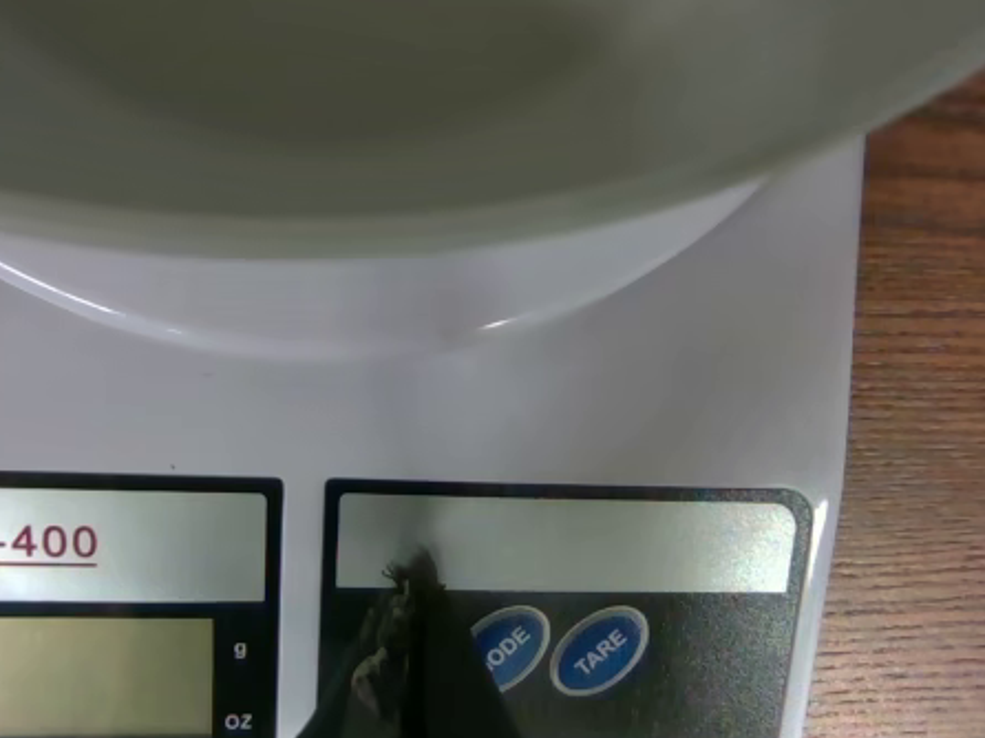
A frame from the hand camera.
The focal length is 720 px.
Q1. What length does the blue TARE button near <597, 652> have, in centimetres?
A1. 1.6

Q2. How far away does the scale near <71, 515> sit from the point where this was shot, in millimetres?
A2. 90

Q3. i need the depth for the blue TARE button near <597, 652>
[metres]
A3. 0.102

